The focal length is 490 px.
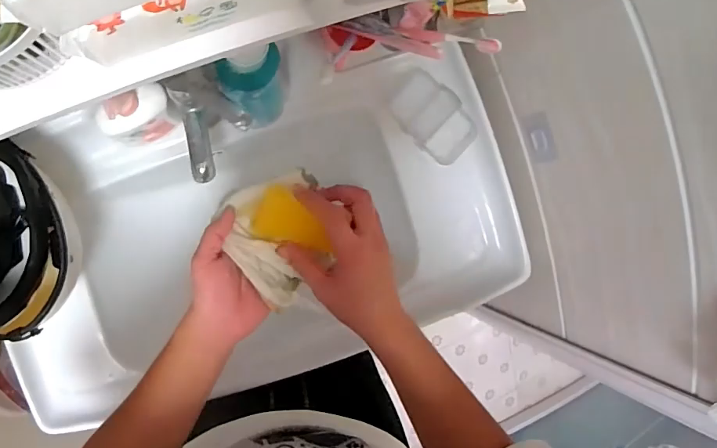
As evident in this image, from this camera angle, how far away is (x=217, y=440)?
55.0 centimetres

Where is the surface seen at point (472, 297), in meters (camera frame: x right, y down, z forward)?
(0.186, 0.118, 0.759)

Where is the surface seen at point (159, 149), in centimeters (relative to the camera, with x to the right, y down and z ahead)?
(-28.6, -10.6, 65.1)

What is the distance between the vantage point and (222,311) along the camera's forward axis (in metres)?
0.46

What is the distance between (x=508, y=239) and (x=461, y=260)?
82 millimetres

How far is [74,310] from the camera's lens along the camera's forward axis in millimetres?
623

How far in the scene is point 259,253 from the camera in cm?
47.6

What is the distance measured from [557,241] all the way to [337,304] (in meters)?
0.39

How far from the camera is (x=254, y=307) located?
1.586 feet

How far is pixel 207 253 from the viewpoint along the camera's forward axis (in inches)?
18.00

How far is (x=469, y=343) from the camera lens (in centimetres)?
165.3

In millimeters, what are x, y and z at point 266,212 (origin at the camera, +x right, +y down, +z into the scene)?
(-90, -11, 470)

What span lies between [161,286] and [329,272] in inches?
14.20

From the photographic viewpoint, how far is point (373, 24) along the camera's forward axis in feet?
1.82

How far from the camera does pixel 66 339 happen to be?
62.4cm
